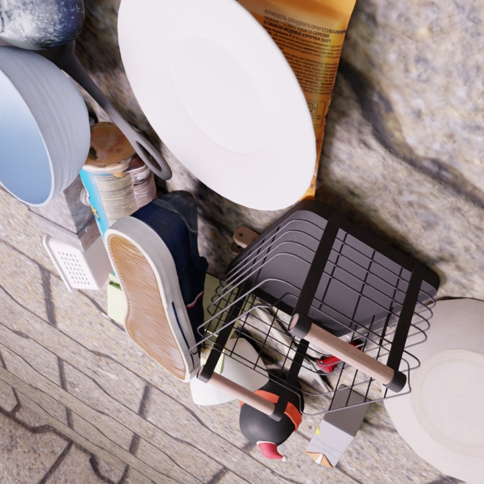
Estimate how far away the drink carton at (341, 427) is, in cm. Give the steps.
Endpoints: (356, 392), (319, 464)
Physical span ≈ 11.6 cm
Span in the image = √((356 - 319)² + (464 - 392)²) = 81 px
Focal length ≈ 620 px
Depth = focal length · physical span / span in the image = 620 · 11.6 / 81 = 88.8 cm
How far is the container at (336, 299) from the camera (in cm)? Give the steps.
Endpoints: (224, 272), (418, 364)
Physical span ≈ 21.6 cm
Span in the image = √((418 - 224)² + (364 - 272)²) = 215 px
Depth = focal length · physical span / span in the image = 620 · 21.6 / 215 = 62.3 cm
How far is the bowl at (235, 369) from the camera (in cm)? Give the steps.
Endpoints: (190, 390), (263, 362)
Physical span ≈ 11.3 cm
Span in the image = √((263 - 190)² + (390 - 362)²) = 78 px
Depth = focal length · physical span / span in the image = 620 · 11.3 / 78 = 89.8 cm
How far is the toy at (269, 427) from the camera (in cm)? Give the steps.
Endpoints: (271, 378), (271, 459)
Physical span ≈ 12.0 cm
Span in the image = 459 - 378 = 81 px
Depth = focal length · physical span / span in the image = 620 · 12.0 / 81 = 91.9 cm
